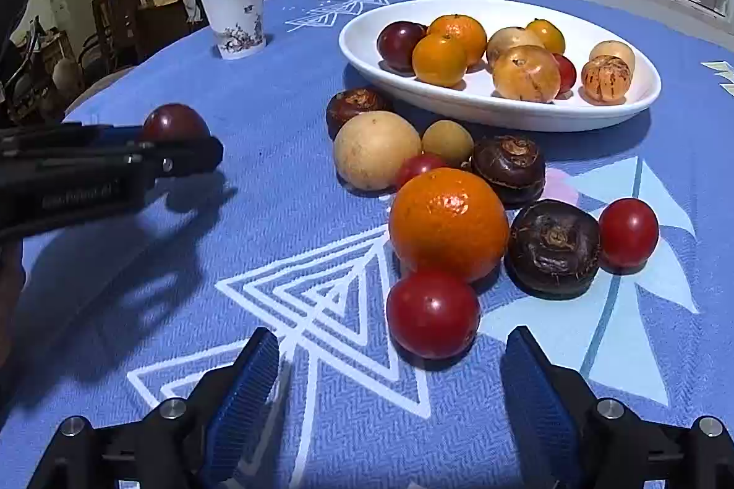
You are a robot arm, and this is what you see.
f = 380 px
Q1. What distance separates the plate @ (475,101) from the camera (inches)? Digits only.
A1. 7.2

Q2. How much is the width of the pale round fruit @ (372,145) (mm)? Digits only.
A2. 43

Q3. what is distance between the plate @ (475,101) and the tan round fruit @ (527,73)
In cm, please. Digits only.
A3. 5.0

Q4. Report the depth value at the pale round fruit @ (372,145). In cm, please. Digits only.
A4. 17.9

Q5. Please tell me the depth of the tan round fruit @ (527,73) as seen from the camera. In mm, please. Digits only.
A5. 202

